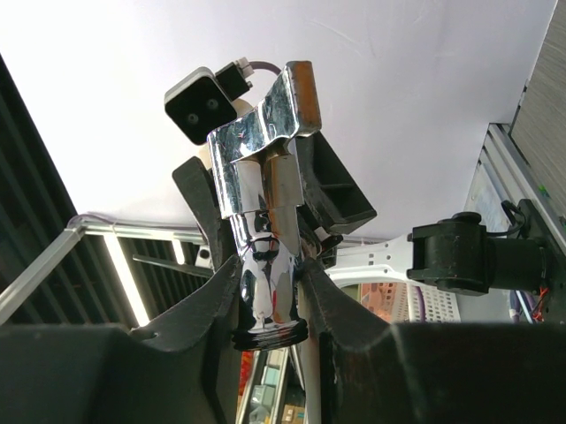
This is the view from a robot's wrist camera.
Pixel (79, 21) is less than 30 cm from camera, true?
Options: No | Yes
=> No
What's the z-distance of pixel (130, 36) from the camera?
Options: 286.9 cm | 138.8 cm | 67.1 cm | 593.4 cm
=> 67.1 cm
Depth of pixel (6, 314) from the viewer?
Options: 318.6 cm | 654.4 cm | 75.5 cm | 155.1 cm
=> 75.5 cm
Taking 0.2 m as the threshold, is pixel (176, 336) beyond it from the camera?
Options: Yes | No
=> No
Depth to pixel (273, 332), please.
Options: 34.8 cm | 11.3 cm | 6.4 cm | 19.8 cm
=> 11.3 cm
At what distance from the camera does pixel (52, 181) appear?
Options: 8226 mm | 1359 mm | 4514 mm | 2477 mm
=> 2477 mm
